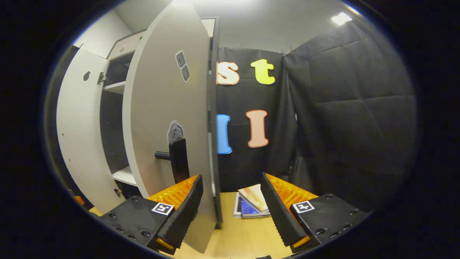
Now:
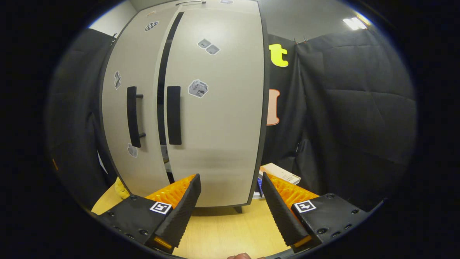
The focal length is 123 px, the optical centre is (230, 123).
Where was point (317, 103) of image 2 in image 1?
[307, 118]
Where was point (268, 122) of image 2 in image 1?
[255, 144]
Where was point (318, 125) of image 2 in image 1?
[310, 143]
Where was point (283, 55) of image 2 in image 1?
[269, 71]
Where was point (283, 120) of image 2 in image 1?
[273, 141]
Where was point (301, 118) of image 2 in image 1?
[293, 136]
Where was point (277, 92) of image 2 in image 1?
[263, 113]
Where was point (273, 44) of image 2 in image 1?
[258, 61]
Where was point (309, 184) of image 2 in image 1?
hidden
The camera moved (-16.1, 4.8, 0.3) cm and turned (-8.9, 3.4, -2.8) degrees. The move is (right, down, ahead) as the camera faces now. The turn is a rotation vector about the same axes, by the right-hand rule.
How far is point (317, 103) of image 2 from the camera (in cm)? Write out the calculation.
Match in image 1: (307, 118)
Lens distortion: too large to triangulate
Estimated depth ≈ 76.5 cm
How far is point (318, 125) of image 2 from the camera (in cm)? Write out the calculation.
Match in image 1: (310, 143)
Lens distortion: too large to triangulate
Estimated depth ≈ 77.5 cm
